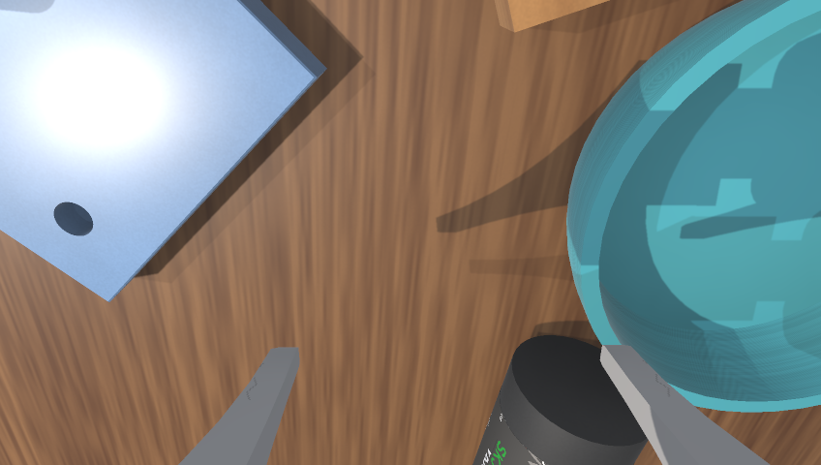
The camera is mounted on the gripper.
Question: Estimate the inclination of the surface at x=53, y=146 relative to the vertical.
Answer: 90 degrees

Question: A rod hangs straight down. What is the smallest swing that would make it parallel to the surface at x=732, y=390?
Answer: 2 degrees

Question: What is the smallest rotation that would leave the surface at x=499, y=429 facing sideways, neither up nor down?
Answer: 10 degrees

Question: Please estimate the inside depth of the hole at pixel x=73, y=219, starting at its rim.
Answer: 9 mm

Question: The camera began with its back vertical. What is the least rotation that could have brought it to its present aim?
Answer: 62 degrees

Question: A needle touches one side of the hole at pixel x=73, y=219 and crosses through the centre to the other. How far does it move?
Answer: 11 mm

